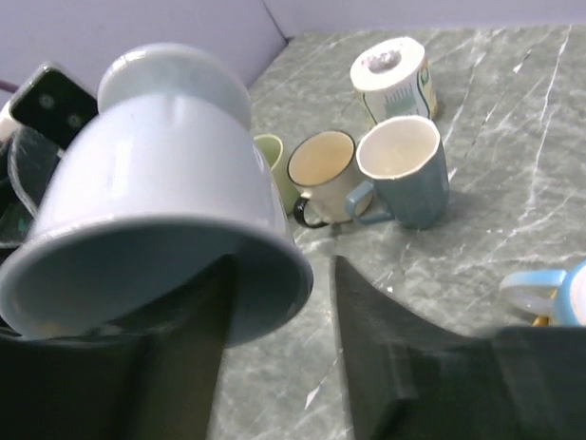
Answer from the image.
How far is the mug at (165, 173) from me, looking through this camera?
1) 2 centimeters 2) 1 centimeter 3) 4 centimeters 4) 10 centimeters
4)
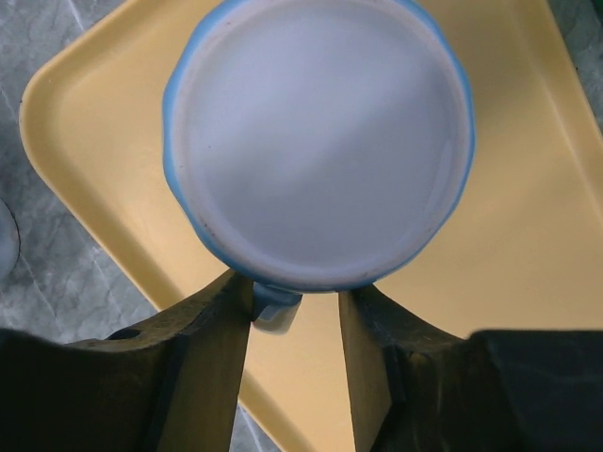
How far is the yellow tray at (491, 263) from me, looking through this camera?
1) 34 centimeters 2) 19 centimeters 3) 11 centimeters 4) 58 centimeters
2)
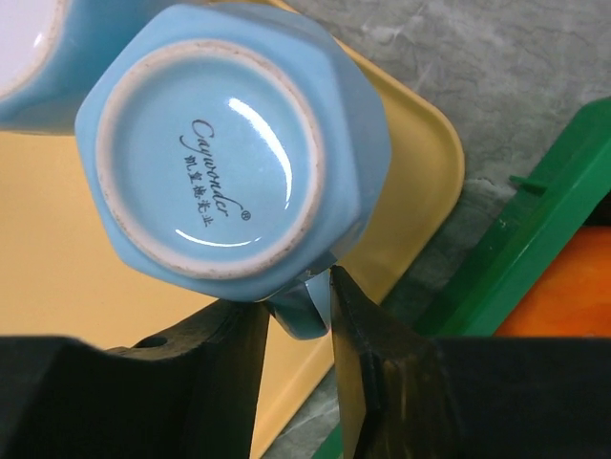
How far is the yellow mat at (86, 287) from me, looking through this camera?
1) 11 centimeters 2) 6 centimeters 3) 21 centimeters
3)
